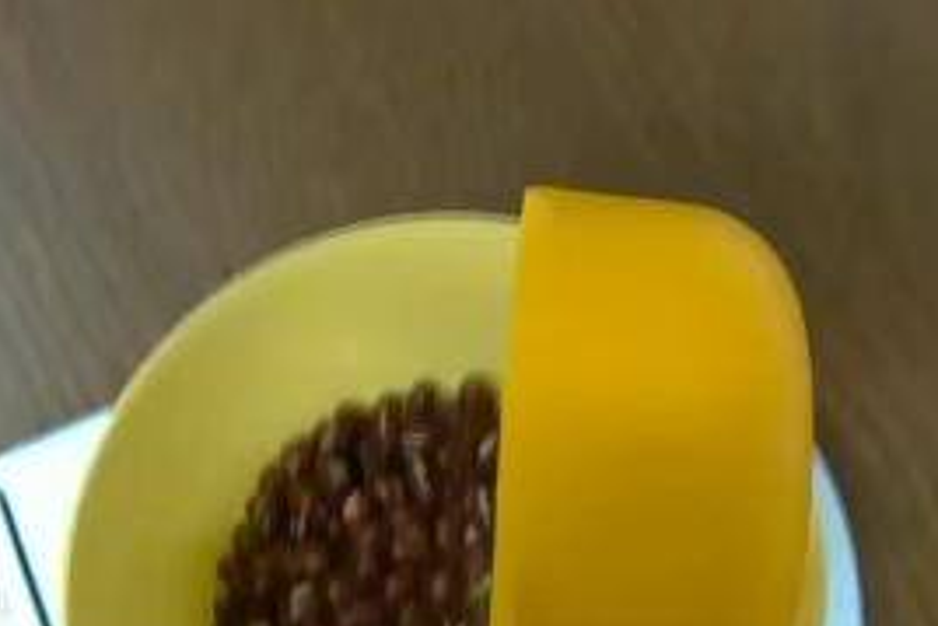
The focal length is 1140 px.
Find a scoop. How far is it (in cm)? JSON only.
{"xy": [652, 491], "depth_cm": 10.6}
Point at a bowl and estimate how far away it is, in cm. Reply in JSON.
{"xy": [365, 313], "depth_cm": 20.5}
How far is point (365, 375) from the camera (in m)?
0.216
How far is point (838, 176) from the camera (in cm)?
29.5
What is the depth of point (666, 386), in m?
0.108
